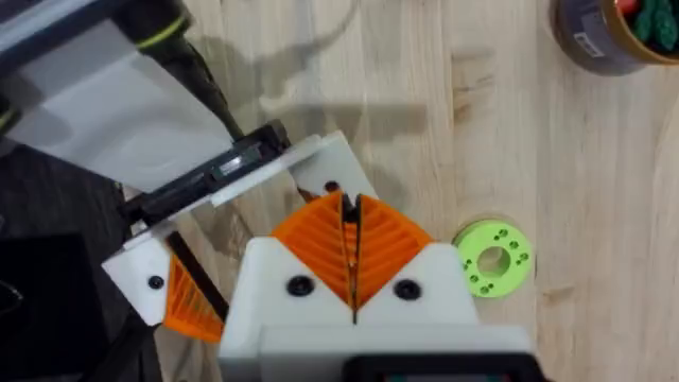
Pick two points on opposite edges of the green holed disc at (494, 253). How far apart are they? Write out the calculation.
Physical span ≈ 9.0 cm
Edges: (483, 219), (508, 292)
Apparent span = √((508 - 483)² + (292 - 219)²) = 77 px
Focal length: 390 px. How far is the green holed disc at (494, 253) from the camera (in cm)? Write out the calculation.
Distance = focal length · physical span / apparent span = 390 · 9.0 / 77 = 45.6 cm
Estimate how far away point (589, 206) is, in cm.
44.2
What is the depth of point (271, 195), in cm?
42.1
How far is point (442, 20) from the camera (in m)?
0.396
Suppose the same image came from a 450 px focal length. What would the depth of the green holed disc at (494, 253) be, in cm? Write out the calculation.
Distance = focal length · physical span / apparent span = 450 · 9.0 / 77 = 52.6 cm
